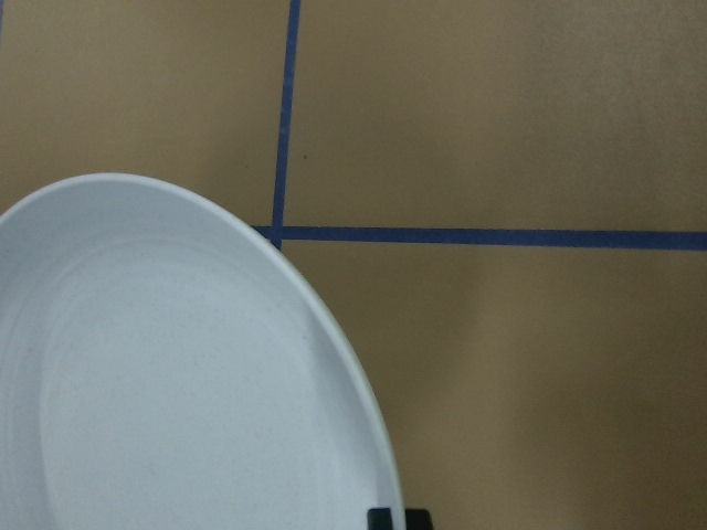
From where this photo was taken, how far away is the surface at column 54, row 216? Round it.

19 centimeters

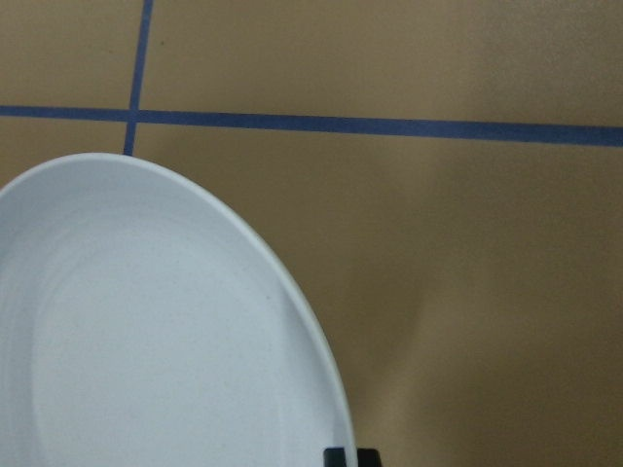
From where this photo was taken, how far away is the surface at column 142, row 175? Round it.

17 centimeters

